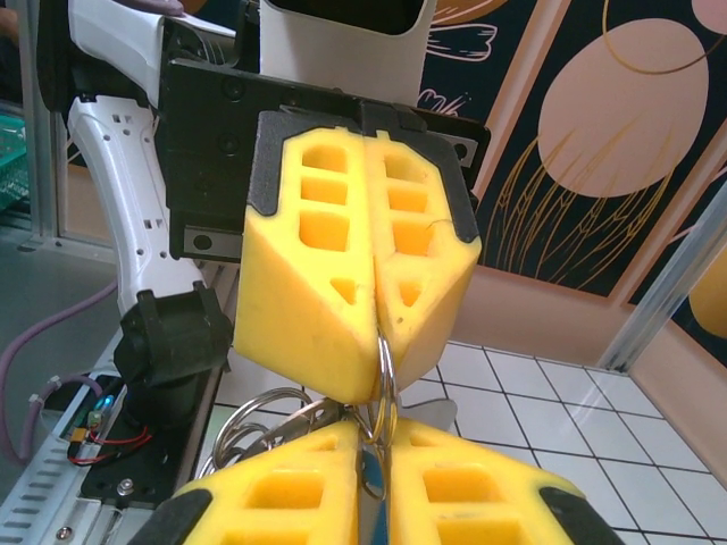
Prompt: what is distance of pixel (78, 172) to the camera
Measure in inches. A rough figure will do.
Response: 25 in

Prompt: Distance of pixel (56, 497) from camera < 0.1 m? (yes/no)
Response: No

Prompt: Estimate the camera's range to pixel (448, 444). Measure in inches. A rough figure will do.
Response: 3 in

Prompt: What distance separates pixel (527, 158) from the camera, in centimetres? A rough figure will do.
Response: 68 cm

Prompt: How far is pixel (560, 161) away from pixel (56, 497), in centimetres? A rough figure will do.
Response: 73 cm

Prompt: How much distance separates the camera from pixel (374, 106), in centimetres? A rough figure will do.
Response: 13 cm

